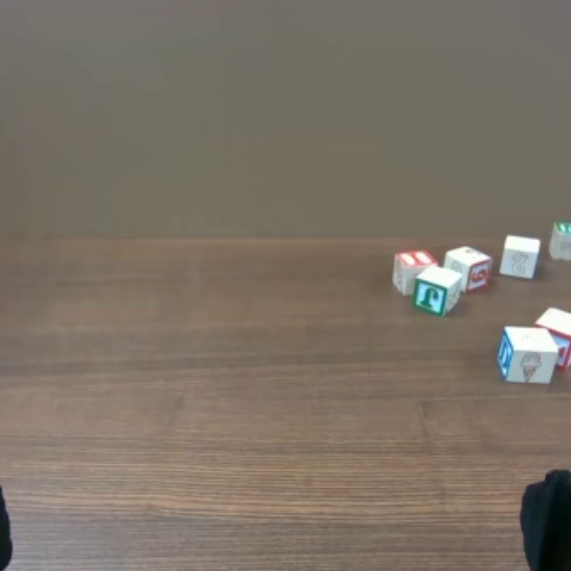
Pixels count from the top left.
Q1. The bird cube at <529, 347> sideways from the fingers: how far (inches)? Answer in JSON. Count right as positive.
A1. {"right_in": 6.9}

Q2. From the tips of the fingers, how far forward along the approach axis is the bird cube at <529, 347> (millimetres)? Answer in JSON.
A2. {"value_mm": 256}

